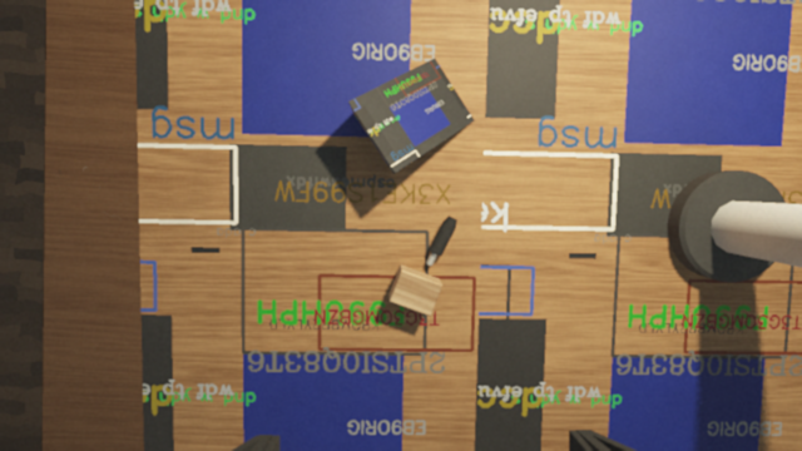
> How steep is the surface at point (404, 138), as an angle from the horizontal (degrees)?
35 deg.
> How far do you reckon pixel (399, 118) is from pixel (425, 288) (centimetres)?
13.0 centimeters.
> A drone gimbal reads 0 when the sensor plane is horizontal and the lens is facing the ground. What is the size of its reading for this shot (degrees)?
5 deg.
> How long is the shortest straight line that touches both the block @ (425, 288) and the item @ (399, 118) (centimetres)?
7.4 centimeters.
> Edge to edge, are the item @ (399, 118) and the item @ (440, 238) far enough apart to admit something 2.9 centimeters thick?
Yes.
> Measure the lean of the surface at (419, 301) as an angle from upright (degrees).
90 deg.
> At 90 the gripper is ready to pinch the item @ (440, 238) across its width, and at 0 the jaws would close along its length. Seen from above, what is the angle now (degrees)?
63 deg.
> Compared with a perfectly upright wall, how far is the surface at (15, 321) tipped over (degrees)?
90 deg.
